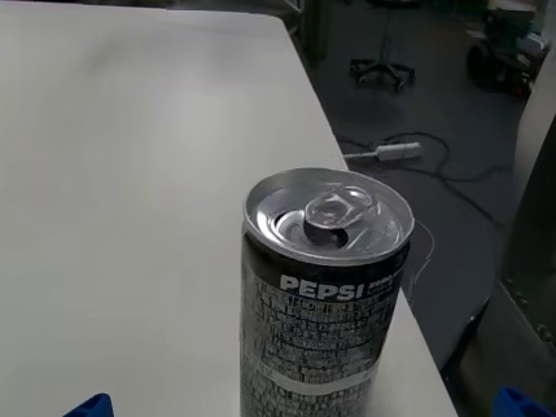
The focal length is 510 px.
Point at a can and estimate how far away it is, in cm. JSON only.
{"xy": [325, 317], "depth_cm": 14.8}
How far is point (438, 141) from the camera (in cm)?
250.5
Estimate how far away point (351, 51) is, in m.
3.67
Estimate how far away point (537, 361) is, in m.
0.35
